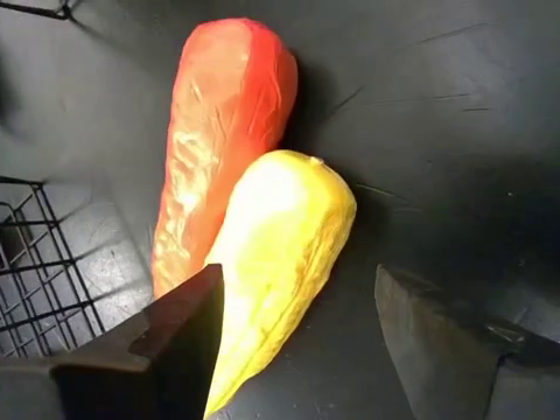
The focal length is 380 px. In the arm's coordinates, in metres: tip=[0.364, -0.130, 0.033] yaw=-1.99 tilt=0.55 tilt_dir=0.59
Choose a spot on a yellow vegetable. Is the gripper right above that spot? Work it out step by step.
Yellow vegetable: pixel (275, 263)
Going straight down, the gripper lands at: (307, 276)
Error right in the picture ≈ -0.008 m
Error up in the picture ≈ 0.004 m
Picture right, in the arm's axes = (cos(yaw), sin(yaw)) = (cos(-1.99), sin(-1.99)) = (-0.407, -0.913)
Picture up, in the arm's axes = (-sin(yaw), cos(yaw)) = (0.913, -0.407)
Move = error right × picture right + error up × picture up = -0.008 × (-0.407, -0.913) + 0.004 × (0.913, -0.407) = (0.007, 0.006) m
Goal = tip + move = (0.364, -0.130) + (0.007, 0.006) = (0.371, -0.124) m
Length of the move = √(0.007² + 0.006²) = 0.009 m
Lined up (within 0.02 m)? 0.009 < 0.02, so yes
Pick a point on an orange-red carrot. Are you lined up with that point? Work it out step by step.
Orange-red carrot: pixel (217, 140)
Going straight down, the gripper lands at: (307, 276)
Error right in the picture ≈ -0.028 m
Error up in the picture ≈ 0.041 m
Picture right, in the arm's axes = (cos(yaw), sin(yaw)) = (cos(-1.99), sin(-1.99)) = (-0.407, -0.913)
Picture up, in the arm's axes = (-sin(yaw), cos(yaw)) = (0.913, -0.407)
Move = error right × picture right + error up × picture up = -0.028 × (-0.407, -0.913) + 0.041 × (0.913, -0.407) = (0.049, 0.009) m
Goal = tip + move = (0.364, -0.130) + (0.049, 0.009) = (0.413, -0.121) m
Length of the move = √(0.049² + 0.009²) = 0.050 m
Lined up (within 0.02 m)? 0.050 ≥ 0.02, so no
